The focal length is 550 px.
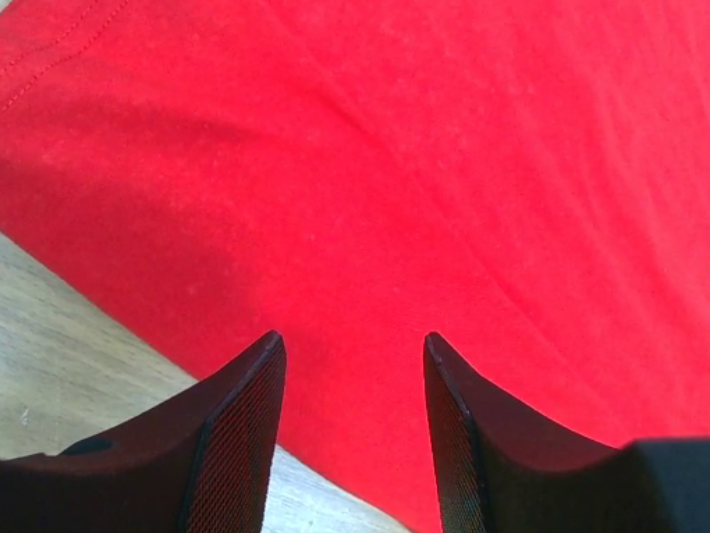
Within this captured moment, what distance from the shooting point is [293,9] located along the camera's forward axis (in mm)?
202

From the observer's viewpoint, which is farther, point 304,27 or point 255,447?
point 304,27

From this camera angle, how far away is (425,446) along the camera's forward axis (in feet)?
0.788

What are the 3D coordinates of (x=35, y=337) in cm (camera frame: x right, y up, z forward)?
(-10.3, -2.3, 17.8)

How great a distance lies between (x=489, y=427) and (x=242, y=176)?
14.3 centimetres

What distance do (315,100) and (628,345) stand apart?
0.219 meters

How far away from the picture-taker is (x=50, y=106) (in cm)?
16.8

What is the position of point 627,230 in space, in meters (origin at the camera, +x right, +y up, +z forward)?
(0.148, 0.020, 0.290)

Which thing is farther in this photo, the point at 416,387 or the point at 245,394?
the point at 416,387

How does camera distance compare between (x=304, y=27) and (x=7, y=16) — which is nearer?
(x=7, y=16)

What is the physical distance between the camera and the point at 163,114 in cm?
18.6

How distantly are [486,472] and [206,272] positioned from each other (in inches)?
5.70

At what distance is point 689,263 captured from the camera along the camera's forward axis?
1.041 feet

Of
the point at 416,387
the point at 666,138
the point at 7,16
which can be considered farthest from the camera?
the point at 666,138

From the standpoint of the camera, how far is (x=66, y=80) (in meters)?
0.171

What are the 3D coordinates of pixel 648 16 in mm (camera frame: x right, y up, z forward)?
(155, 132, 282)

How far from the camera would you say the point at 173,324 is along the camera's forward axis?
192 millimetres

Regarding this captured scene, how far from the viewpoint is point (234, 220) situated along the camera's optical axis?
7.77 inches

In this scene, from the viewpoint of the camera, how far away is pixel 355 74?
0.706 feet

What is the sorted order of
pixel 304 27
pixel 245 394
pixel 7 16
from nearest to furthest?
pixel 245 394 < pixel 7 16 < pixel 304 27

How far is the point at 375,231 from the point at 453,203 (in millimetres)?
40

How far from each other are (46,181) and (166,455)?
0.133 meters

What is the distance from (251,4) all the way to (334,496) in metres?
0.195
